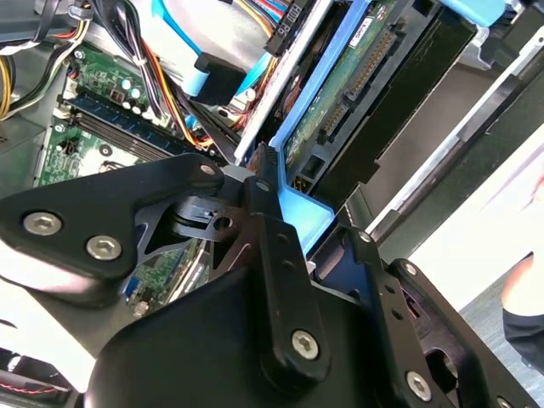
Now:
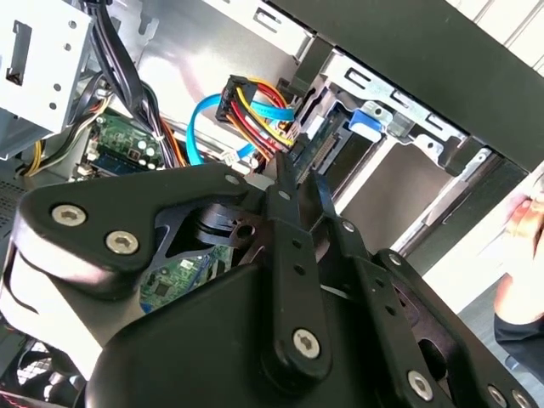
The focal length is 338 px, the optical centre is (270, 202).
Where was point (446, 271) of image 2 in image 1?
[465, 247]
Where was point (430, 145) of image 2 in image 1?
hidden
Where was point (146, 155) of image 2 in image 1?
[131, 98]
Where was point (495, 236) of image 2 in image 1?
[521, 207]
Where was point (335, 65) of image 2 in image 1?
out of view
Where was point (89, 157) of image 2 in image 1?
[65, 96]
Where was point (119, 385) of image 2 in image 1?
on the gripper
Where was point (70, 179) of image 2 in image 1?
[49, 129]
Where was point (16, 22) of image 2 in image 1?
out of view
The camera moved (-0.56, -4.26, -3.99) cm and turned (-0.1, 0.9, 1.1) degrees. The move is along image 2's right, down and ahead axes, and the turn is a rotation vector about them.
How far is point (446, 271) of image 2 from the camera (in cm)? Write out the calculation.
Match in image 1: (465, 247)
Lens distortion: small
Without the rotation = (465, 247) rotated by (0.1, -0.9, -1.1) degrees = (459, 242)
Disparity in y = 242 - 271 = -29 px
Pixels from centre = 242 - 202 = 40 px
Depth = (focal length * move down - pixels from centre * move ahead) / disparity = (338 * (-4.26) - 40 * (-3.99)) / (-29) = (-1439.88 - (-159.6)) / (-29) = -1280.28 / (-29) = 44.1 cm
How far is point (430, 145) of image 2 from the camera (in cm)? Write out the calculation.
Match in image 1: hidden, so can't triangulate
Depth by eye ≈ 17.8 cm
